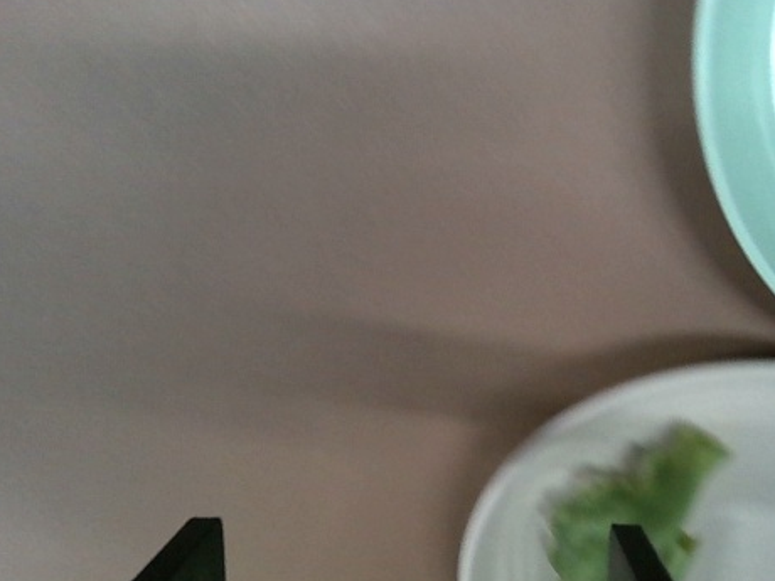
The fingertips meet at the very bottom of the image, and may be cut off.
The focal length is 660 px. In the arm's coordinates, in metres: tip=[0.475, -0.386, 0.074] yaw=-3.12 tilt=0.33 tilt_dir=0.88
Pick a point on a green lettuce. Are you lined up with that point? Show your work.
Green lettuce: pixel (587, 548)
Where the gripper would land: (477, 407)
Gap right in the image: about 0.041 m
Gap up in the image: about -0.035 m
Image right, in the arm's axes = (cos(yaw), sin(yaw)) = (cos(-3.12), sin(-3.12)) = (-1.000, -0.022)
Image up, in the arm's axes = (-sin(yaw), cos(yaw)) = (0.022, -1.000)
Move = gap right * image right + gap up * image up = 0.041 * (-1.000, -0.022) + (-0.035) * (0.022, -1.000) = (-0.042, 0.034) m
Goal = tip + move = (0.475, -0.386) + (-0.042, 0.034) = (0.433, -0.352) m
Distance to move = sqrt((-0.042)^2 + 0.034^2) = 0.054 m
Lined up (within 0.02 m)? 0.054 >= 0.02, so no
